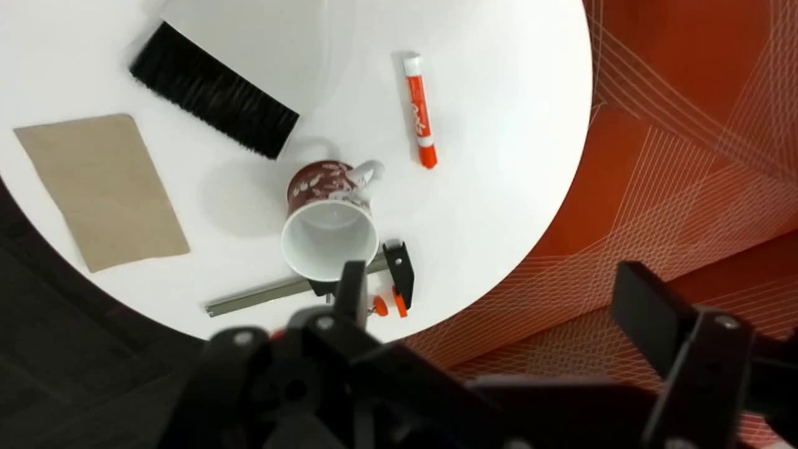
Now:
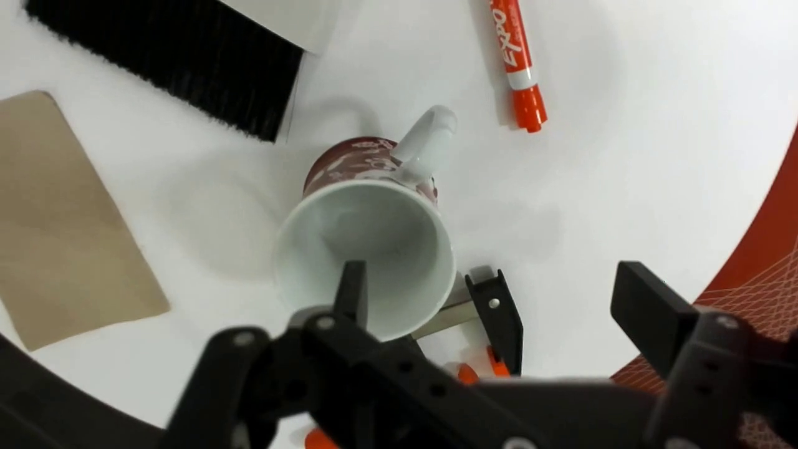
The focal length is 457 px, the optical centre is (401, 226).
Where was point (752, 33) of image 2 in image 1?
[553, 126]
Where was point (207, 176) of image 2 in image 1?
[228, 174]
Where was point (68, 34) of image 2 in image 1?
[151, 86]
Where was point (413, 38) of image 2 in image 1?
[364, 110]
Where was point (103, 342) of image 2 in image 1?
[140, 269]
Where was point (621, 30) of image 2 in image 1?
[483, 118]
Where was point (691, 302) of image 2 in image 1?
[513, 267]
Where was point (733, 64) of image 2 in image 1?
[542, 141]
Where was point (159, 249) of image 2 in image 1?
[188, 215]
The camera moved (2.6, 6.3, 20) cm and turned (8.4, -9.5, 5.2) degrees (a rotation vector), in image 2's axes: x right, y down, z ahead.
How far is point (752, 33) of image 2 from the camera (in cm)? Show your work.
Same point in image 1: (553, 126)
Lens distortion: small
Without the rotation = (553, 126) rotated by (-8.4, 9.5, -5.2) degrees = (631, 173)
Parallax in y = 173 - 33 = 140 px
Pixels from centre = 173 - 226 = -53 px
Depth = (focal length * move down - pixels from centre * move ahead) / parallax = (457 * 6.3 - (-53) * 20) / 140 = (2879.1 - (-1060)) / 140 = 3939.1 / 140 = 28.1 cm
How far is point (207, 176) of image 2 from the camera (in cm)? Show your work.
Same point in image 1: (228, 174)
Lens distortion: small
Without the rotation = (228, 174) rotated by (-8.4, 9.5, -5.2) degrees = (310, 254)
Parallax in x = 310 - 207 = 103 px
Pixels from centre = 310 - 401 = -91 px
Depth = (focal length * move right - pixels from centre * move ahead) / parallax = (457 * 2.6 - (-91) * 20) / 103 = (1188.2 - (-1820)) / 103 = 3008.2 / 103 = 29.2 cm
